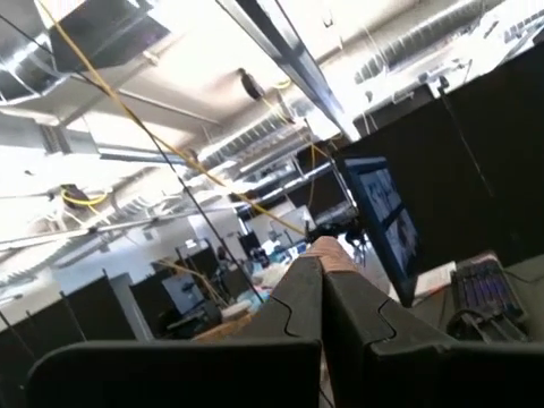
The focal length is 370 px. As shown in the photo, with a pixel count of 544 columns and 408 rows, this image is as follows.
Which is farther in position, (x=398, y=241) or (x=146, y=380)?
(x=398, y=241)

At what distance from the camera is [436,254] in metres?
2.303

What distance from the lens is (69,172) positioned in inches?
145.53

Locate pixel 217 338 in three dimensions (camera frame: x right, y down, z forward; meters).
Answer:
(-0.374, 0.921, 2.523)

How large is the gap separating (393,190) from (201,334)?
1.858 metres

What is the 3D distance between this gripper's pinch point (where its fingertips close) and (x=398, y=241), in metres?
1.057

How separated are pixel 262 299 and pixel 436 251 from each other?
1.208 m

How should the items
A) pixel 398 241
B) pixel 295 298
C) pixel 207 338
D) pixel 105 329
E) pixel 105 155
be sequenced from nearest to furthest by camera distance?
pixel 295 298 < pixel 398 241 < pixel 207 338 < pixel 105 329 < pixel 105 155

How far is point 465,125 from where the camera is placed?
2219mm

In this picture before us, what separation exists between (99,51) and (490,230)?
2500mm

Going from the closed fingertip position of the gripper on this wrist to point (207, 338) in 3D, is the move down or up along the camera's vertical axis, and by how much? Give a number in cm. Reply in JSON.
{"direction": "down", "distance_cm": 90.4}

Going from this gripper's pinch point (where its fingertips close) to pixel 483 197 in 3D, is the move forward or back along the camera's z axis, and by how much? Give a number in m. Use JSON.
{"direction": "forward", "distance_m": 2.082}

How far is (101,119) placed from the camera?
3630 millimetres

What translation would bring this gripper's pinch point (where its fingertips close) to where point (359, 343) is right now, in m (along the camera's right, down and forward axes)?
(0.000, 0.005, -0.044)

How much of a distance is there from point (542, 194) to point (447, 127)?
67.8cm

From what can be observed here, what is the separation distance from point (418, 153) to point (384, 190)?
1272 millimetres

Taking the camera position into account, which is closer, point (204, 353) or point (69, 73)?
point (204, 353)

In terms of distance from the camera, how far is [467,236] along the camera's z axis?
2.233m

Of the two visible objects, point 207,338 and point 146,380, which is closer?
point 146,380

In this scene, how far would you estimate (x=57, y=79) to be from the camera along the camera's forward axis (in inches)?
84.83

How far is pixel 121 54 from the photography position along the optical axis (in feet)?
6.991

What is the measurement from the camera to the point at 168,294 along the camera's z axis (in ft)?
13.248

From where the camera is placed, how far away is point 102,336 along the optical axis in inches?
125.16

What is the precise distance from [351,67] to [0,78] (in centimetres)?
333.4

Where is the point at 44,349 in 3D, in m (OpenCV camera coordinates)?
(-1.986, 1.277, 3.275)

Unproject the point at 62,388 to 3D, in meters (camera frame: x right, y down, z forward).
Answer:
(-0.020, 0.018, 0.036)

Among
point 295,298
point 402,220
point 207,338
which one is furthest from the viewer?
point 207,338
